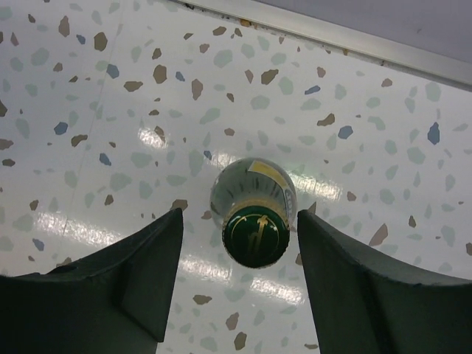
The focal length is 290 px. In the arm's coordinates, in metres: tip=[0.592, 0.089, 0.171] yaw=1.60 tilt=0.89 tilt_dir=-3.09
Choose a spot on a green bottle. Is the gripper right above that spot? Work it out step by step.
Green bottle: at (253, 199)
Where the gripper would land: (239, 216)
Offset right in the image ~ 0.006 m
Offset up in the image ~ 0.011 m
Image right, in the arm's axes = (cos(yaw), sin(yaw)) = (cos(1.60), sin(1.60)) = (-0.029, 1.000)
Image up, in the arm's axes = (-sin(yaw), cos(yaw)) = (-1.000, -0.029)
Move = offset right * image right + offset up * image up = 0.006 * (-0.029, 1.000) + 0.011 * (-1.000, -0.029) = (-0.011, 0.006) m
Target = tip + move = (0.592, 0.089) + (-0.011, 0.006) = (0.581, 0.095) m
Length of the move = sqrt((-0.011)**2 + 0.006**2) = 0.013 m
Lined up (within 0.02 m)? 0.013 < 0.02, so yes
